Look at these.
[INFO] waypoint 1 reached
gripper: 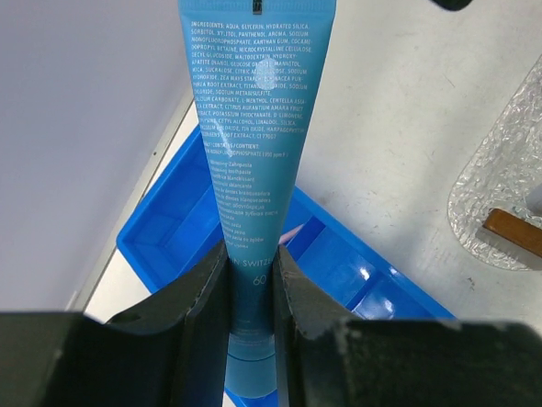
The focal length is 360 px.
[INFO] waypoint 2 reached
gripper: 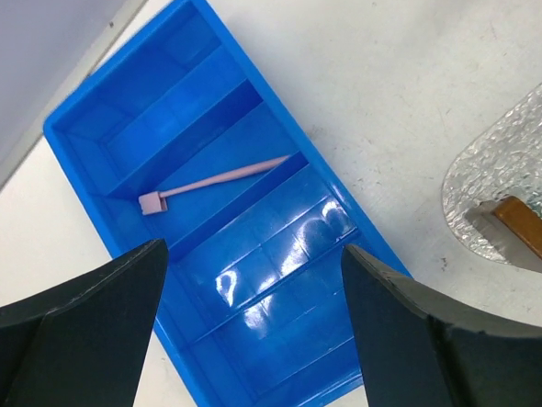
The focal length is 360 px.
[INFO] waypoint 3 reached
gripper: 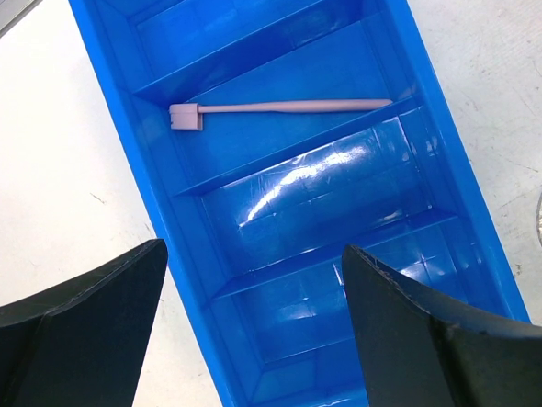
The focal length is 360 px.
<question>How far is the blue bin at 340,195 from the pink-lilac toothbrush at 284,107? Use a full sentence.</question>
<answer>The blue bin at 340,195 and the pink-lilac toothbrush at 284,107 sit about 8.5 centimeters from each other.</answer>
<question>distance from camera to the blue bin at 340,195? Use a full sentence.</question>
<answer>Along the camera's viewing axis, the blue bin at 340,195 is 30.0 centimeters out.</answer>
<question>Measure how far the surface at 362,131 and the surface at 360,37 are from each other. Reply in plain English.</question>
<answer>Straight-line distance, the surface at 362,131 to the surface at 360,37: 7.5 centimeters.</answer>
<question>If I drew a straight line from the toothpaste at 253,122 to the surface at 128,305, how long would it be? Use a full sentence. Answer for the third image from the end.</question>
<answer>The surface at 128,305 lies at a distance from the toothpaste at 253,122 of about 49.6 centimeters.</answer>
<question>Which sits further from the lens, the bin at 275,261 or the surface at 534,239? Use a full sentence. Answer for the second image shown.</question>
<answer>Of the surface at 534,239 and the bin at 275,261, the more distant from the viewpoint is the bin at 275,261.</answer>
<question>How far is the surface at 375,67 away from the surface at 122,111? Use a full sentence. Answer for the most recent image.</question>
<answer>The surface at 122,111 lies at a distance from the surface at 375,67 of about 19.4 centimeters.</answer>
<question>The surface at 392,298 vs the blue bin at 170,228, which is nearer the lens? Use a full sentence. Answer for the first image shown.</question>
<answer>Weighing the surface at 392,298 against the blue bin at 170,228 for camera distance, the nearer is the surface at 392,298.</answer>
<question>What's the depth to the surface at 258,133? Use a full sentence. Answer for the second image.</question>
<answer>The camera sees the surface at 258,133 at a depth of 37.4 centimeters.</answer>
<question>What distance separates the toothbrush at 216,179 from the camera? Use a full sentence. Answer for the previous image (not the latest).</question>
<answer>Looking through the camera, the toothbrush at 216,179 is about 37.0 centimeters away.</answer>
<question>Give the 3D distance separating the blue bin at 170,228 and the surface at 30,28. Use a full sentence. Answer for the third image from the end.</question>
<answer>Measured point to point, the blue bin at 170,228 and the surface at 30,28 are 27.4 centimeters apart.</answer>
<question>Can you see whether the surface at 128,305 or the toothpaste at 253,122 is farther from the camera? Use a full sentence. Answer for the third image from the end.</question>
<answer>Of the surface at 128,305 and the toothpaste at 253,122, the one farther from the camera is the surface at 128,305.</answer>
